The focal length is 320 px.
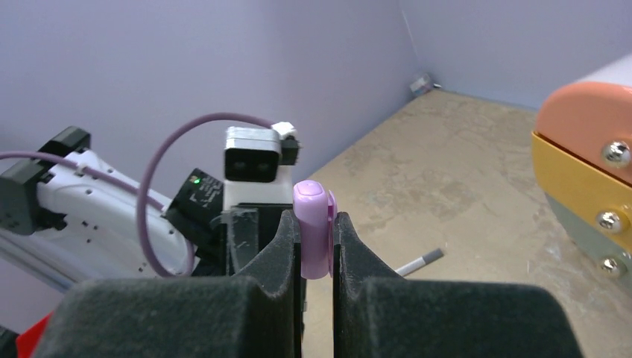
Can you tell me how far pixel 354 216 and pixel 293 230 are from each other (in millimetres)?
547

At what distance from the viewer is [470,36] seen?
26.64 inches

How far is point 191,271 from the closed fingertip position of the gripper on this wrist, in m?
0.255

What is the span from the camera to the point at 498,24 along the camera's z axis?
0.597m

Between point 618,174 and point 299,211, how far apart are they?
286 mm

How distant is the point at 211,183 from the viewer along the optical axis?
1.048 ft

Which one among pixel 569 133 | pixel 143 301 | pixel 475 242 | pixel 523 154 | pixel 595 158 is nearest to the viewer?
pixel 143 301

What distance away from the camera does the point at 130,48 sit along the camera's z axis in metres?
0.632

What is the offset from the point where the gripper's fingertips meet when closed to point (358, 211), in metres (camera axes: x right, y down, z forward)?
(0.076, 0.041, 0.511)

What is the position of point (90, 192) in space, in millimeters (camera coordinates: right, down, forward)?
(-239, 9, 329)

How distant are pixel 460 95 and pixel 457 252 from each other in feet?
1.516

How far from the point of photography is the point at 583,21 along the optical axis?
1.545ft

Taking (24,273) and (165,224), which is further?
(24,273)

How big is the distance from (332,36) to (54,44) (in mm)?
560

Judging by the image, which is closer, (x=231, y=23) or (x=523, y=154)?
(x=523, y=154)

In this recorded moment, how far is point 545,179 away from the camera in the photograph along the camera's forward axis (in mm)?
362

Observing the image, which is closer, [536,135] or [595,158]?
[595,158]

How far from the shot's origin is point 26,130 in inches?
24.29

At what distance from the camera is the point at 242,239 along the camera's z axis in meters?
0.233

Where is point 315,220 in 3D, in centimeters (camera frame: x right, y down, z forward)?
(-0.2, 1.4, 12.6)

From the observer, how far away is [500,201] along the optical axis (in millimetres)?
512

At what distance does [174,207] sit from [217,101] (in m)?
0.484

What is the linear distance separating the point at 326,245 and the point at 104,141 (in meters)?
0.744

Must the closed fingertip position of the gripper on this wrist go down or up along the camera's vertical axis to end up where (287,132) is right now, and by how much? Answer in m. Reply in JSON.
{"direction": "up", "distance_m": 0.057}

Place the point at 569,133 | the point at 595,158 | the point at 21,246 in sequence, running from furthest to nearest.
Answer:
the point at 21,246 → the point at 569,133 → the point at 595,158

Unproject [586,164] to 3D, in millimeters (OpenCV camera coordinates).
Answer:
(240, -17, 288)

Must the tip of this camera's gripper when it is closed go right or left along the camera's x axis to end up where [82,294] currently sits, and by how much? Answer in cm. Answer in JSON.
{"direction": "left", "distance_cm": 2.4}
